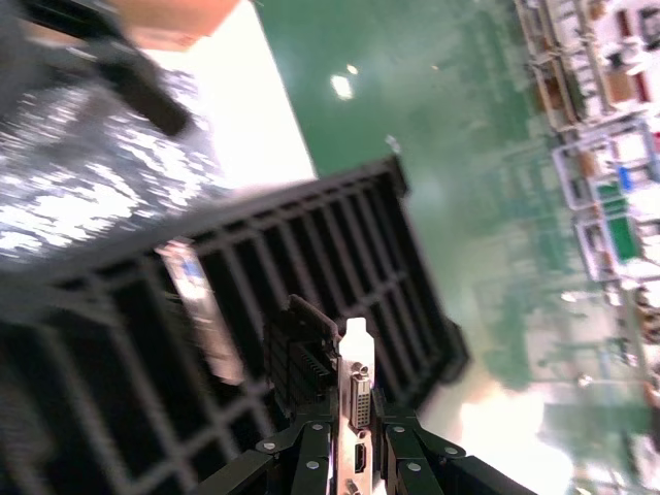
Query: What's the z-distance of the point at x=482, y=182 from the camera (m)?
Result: ~3.45 m
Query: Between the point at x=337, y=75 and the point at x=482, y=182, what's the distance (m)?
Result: ~1.89 m
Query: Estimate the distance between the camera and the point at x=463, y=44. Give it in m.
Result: ~3.78 m
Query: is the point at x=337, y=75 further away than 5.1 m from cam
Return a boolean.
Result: false
